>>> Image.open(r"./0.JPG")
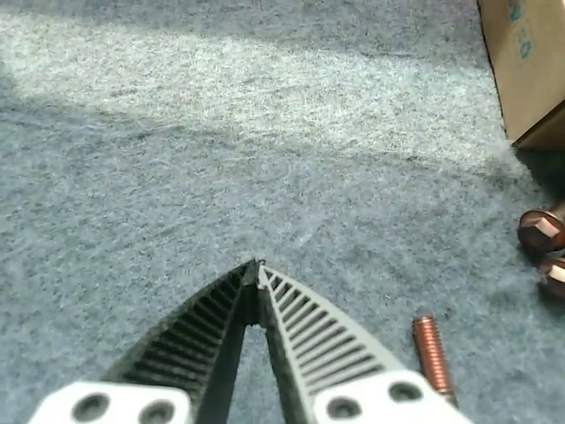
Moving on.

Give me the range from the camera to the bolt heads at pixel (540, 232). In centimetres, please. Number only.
16.6
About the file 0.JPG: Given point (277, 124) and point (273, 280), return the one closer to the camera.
point (273, 280)
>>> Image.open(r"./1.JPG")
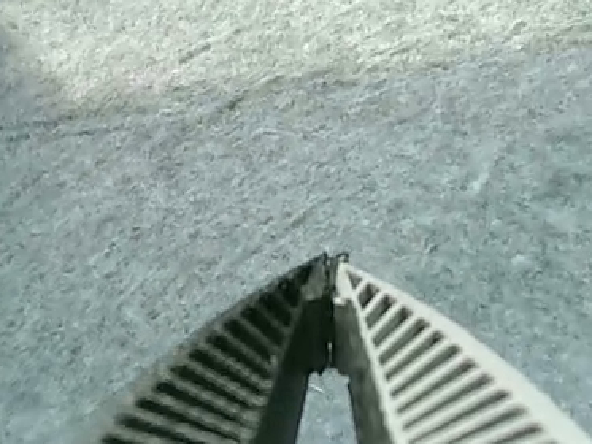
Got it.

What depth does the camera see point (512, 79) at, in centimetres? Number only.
22.0
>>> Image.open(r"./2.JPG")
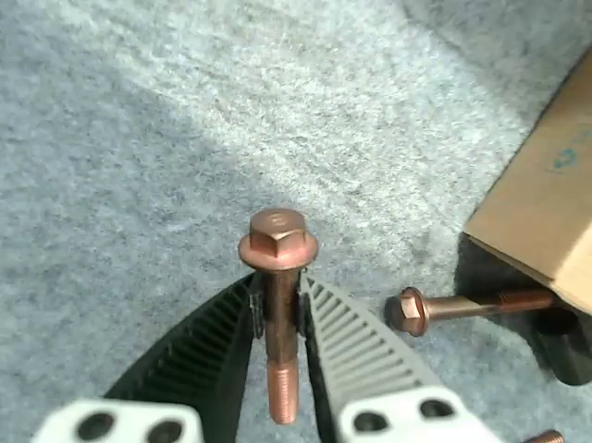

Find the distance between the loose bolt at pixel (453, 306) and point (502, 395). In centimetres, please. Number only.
6.7
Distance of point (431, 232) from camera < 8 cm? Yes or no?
no
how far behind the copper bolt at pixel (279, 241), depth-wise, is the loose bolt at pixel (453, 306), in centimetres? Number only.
6.8
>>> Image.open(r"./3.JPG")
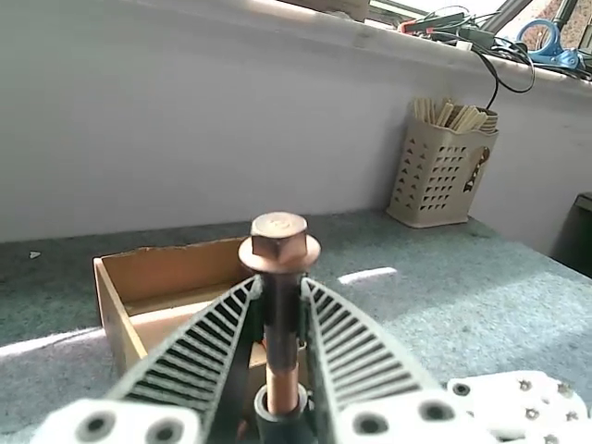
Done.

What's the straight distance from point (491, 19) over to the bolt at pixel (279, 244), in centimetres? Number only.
153.3
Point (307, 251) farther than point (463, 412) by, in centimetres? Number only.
4.1
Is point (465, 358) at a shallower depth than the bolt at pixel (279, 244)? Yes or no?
no
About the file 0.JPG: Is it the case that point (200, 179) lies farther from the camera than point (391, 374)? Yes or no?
yes
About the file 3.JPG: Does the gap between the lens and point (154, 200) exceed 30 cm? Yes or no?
yes
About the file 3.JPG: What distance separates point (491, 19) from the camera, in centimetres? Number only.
134.3
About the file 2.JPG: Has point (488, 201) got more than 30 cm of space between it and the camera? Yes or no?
no
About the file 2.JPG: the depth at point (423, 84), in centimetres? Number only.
15.3
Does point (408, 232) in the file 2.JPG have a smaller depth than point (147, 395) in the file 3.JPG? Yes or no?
no
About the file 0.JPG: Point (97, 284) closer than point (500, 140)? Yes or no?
yes
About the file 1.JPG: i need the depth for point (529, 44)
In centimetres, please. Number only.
22.2
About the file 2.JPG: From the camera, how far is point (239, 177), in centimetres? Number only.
15.2
